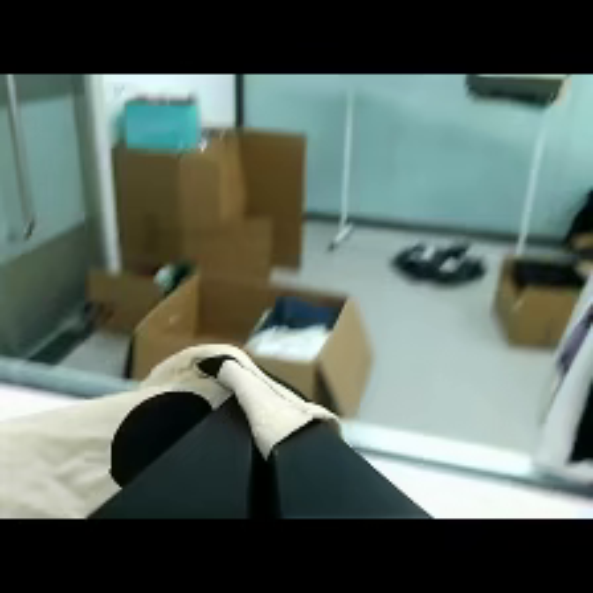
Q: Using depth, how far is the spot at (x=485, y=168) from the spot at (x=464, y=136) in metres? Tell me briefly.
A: The distance is about 0.26m.
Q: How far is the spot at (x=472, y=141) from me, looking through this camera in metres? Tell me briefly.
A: It's 4.12m away.
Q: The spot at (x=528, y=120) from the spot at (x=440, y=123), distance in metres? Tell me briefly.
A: Best guess: 0.54m.
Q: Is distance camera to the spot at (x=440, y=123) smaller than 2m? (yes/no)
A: no
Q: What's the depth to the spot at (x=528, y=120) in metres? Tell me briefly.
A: Approximately 3.97m.
